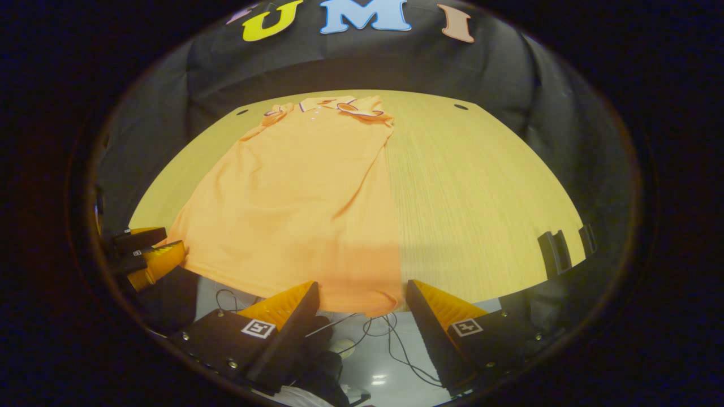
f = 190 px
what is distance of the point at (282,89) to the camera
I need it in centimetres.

56.5 centimetres.

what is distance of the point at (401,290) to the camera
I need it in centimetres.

14.7 centimetres.

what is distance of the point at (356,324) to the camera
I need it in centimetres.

79.8 centimetres.

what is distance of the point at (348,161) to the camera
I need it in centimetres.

25.6 centimetres.

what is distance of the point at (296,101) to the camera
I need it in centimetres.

50.7 centimetres.

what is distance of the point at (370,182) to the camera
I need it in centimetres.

22.9 centimetres.

